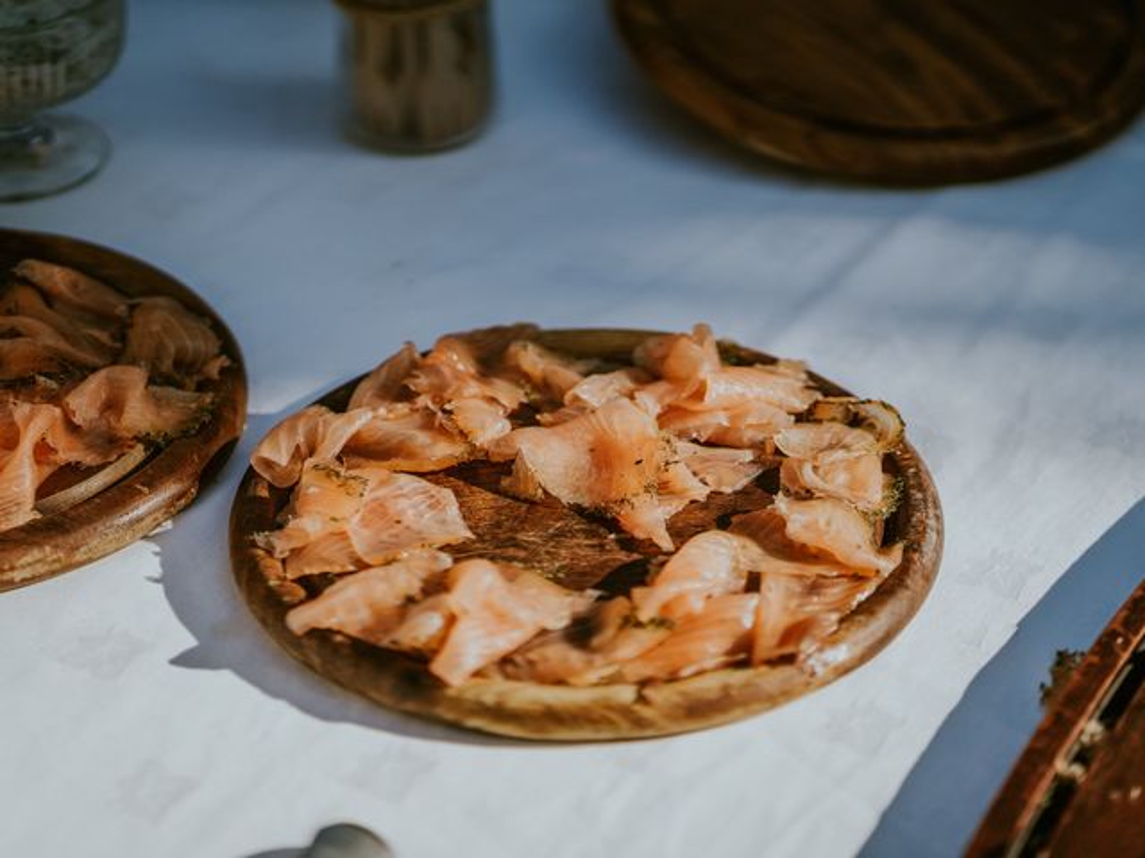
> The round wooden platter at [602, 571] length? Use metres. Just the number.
0.289
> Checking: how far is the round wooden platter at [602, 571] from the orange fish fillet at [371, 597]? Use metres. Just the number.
0.104
